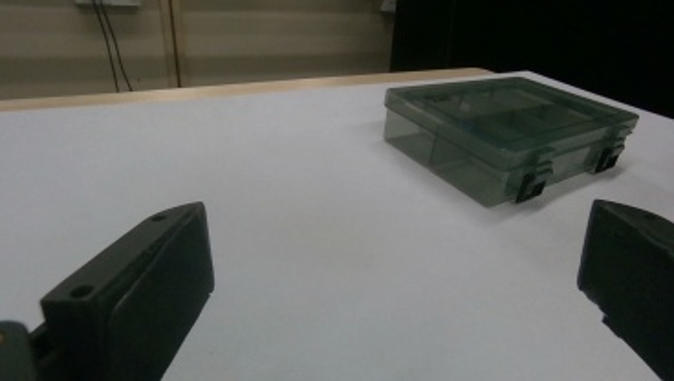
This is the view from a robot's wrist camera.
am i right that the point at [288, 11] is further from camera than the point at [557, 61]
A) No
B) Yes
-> B
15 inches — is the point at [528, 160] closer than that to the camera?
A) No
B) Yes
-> B
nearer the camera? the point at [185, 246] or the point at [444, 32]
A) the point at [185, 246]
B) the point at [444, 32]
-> A
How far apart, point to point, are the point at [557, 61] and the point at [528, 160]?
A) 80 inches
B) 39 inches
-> B
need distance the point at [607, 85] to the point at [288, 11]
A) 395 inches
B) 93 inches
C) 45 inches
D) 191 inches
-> C
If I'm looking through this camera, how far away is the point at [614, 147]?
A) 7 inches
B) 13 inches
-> B
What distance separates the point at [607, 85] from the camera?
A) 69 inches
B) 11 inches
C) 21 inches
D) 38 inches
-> D
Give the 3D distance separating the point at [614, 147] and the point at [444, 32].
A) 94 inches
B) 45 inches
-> B
